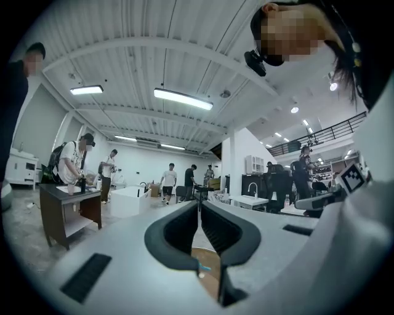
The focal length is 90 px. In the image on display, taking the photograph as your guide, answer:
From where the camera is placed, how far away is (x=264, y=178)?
5.175ft

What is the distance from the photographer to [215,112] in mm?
2346

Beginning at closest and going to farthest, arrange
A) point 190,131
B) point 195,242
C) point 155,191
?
point 195,242 < point 190,131 < point 155,191

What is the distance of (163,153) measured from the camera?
4838 mm

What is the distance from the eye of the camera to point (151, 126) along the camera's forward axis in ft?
10.541

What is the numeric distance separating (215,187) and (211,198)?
3.623ft

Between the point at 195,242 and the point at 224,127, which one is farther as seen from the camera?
the point at 224,127

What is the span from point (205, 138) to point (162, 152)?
2478mm

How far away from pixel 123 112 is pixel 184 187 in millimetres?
3127

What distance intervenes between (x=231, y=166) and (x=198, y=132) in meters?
1.807

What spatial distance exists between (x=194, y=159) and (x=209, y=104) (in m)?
3.911

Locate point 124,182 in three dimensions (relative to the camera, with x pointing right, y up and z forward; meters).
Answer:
(-3.750, -1.374, 3.921)

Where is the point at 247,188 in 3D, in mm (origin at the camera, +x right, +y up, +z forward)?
(1185, -807, 2000)

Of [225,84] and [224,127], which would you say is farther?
[224,127]

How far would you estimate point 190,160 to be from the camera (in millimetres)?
5236

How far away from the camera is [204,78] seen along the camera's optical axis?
1.395 metres

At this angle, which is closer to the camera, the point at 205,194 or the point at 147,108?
the point at 147,108

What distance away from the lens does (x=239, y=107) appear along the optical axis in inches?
80.76

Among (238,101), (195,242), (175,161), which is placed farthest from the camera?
(175,161)

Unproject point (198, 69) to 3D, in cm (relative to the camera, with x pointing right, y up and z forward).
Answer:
(0.5, 146.5, 123.5)

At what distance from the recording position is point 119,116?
98.30 inches

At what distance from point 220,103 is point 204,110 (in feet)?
1.536

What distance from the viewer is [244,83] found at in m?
1.392
